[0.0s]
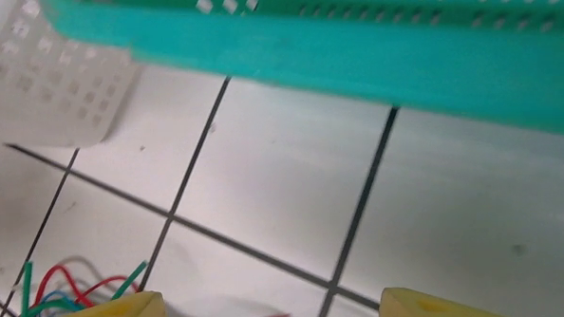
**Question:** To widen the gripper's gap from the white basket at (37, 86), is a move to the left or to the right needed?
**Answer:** Right

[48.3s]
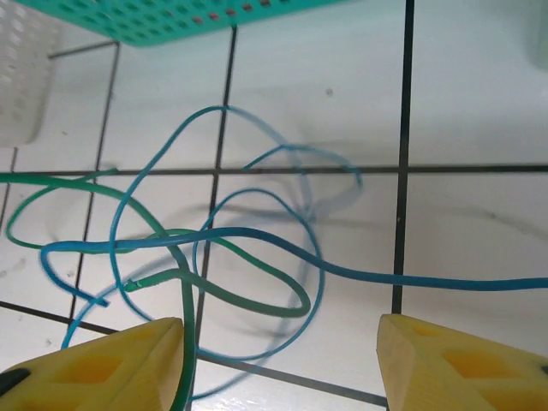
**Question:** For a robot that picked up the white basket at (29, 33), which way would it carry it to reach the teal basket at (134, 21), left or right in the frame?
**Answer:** Right

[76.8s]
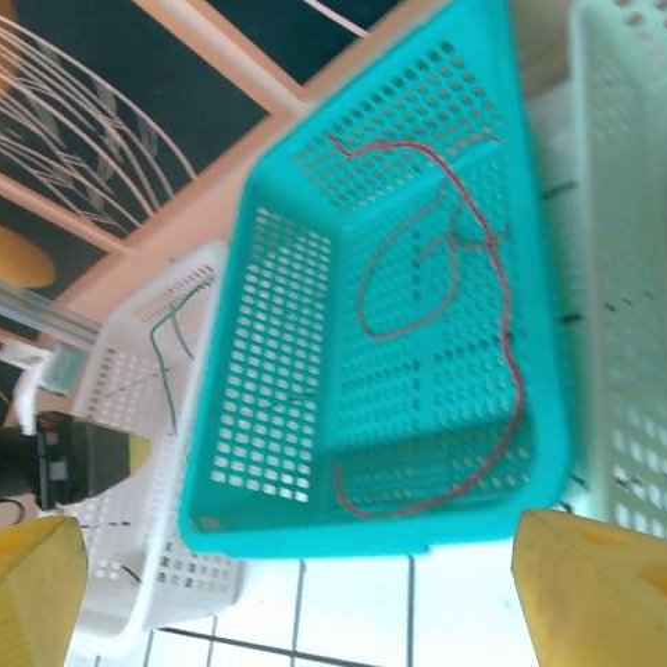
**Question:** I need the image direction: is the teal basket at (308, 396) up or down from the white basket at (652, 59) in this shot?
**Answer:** Down

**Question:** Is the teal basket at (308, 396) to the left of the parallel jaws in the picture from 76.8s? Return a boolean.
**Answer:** False

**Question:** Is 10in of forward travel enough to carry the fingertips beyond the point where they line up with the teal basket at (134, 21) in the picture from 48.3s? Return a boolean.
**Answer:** True

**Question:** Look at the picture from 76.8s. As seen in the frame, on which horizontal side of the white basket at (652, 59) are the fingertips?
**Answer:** Left

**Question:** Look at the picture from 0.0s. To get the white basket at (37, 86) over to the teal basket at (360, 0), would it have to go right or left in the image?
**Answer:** Right

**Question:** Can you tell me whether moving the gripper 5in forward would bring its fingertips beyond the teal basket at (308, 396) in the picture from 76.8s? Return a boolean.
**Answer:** False

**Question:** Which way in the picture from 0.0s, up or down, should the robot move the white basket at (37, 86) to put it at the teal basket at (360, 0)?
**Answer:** Up

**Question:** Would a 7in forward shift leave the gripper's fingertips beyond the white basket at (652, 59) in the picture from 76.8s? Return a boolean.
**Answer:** False

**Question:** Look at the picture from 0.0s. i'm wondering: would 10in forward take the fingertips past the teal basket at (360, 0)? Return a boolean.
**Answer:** True

